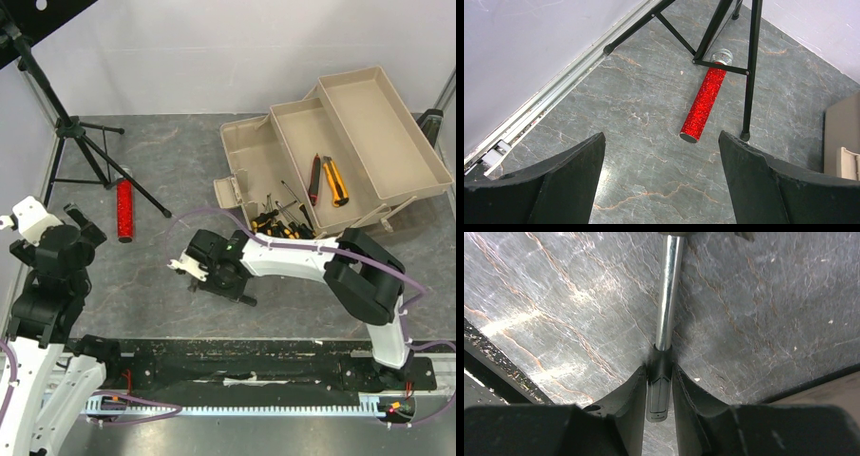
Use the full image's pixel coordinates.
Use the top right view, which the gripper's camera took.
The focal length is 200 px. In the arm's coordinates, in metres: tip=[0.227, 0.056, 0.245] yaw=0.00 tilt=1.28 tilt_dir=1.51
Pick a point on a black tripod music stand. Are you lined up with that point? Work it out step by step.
Black tripod music stand: pixel (749, 70)
Spot straight below the gripper: (636, 173)
Offset right in the image ≈ 0.165 m
Offset up in the image ≈ 0.152 m
Image right, in the arm's axes = (cos(yaw), sin(yaw)) = (cos(0.00), sin(0.00)) = (1.000, 0.000)
Image up, in the arm's axes = (-sin(yaw), cos(yaw)) = (0.000, 1.000)
Move = offset right × image right + offset up × image up = 0.165 × (1.000, 0.000) + 0.152 × (0.000, 1.000) = (0.165, 0.152) m
Target = tip + move = (0.227, 0.056) + (0.165, 0.152) = (0.392, 0.208) m
Distance to move = √(0.165² + 0.152²) = 0.224 m
Lined up (within 0.02 m)? 0.224 ≥ 0.02, so no
